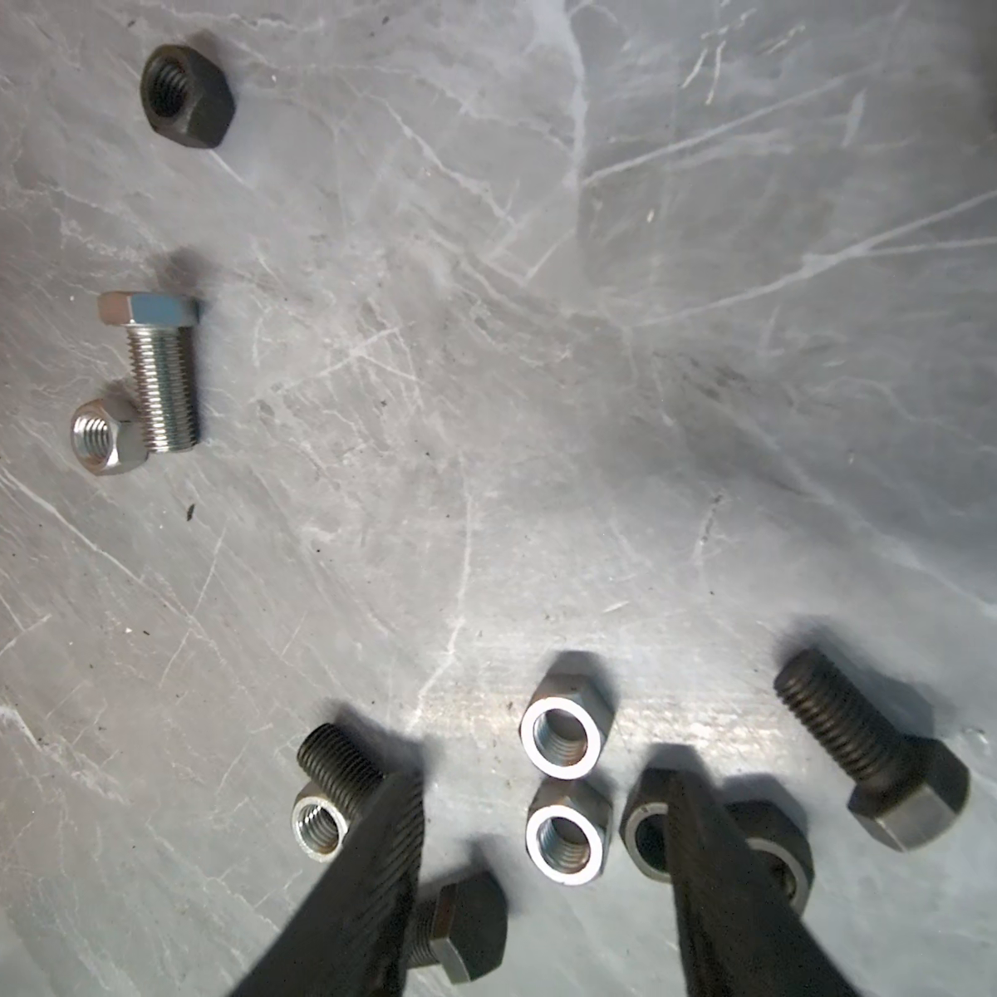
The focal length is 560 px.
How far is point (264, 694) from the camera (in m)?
0.21
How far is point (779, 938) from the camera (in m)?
0.06
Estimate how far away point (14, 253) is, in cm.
21.9
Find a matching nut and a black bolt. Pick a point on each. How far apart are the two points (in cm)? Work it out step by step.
Matching nut: pixel (565, 721), depth ≈ 16.6 cm
Black bolt: pixel (332, 759), depth ≈ 18.3 cm
Offset in the image plane ≈ 7.8 cm
Depth offset = 18.3 - 16.6 = 1.7 cm
Total distance = √(offset in the image plane² + depth offset²) = √(7.8² + 1.7²) = 8.0 cm
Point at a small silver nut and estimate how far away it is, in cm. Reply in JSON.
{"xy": [105, 427], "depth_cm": 20.0}
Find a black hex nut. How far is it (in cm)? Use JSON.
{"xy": [189, 101], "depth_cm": 16.9}
